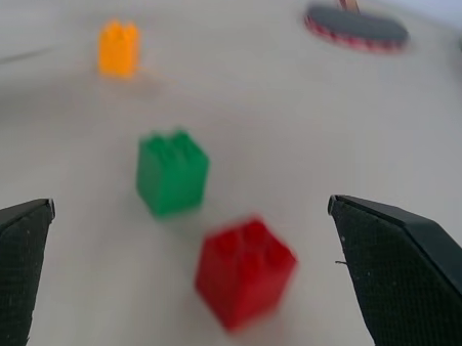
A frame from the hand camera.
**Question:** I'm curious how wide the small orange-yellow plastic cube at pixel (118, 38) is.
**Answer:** 3.6 cm.

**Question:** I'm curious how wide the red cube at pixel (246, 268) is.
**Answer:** 4.6 cm.

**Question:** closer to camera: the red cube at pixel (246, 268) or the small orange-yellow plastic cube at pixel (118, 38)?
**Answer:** The red cube.

